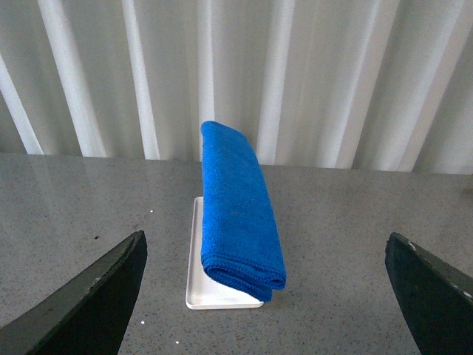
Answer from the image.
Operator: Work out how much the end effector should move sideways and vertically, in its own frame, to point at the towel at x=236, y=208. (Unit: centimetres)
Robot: left: 0.8 cm, then down: 13.2 cm
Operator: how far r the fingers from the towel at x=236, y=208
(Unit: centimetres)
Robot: approx. 24.8 cm
